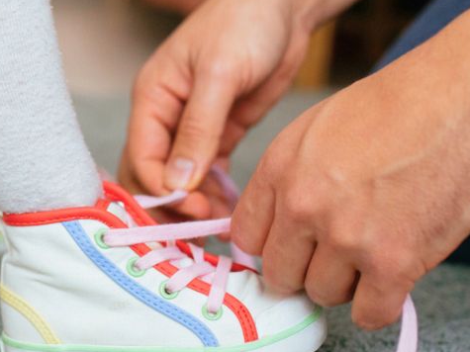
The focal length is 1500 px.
[INFO] the white sneaker @ (139, 299) depth from viewpoint: 746mm
